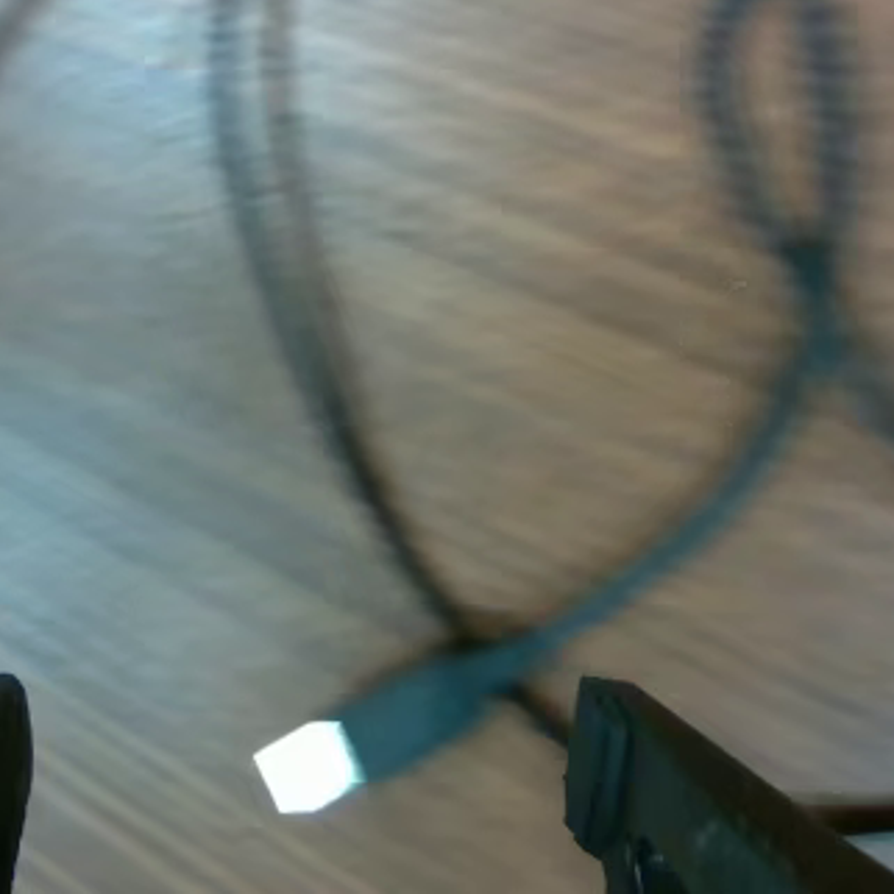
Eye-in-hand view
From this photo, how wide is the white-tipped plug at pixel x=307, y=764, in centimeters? The white-tipped plug at pixel x=307, y=764: about 1.5 cm.
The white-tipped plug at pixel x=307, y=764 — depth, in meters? About 0.170 m from the camera.
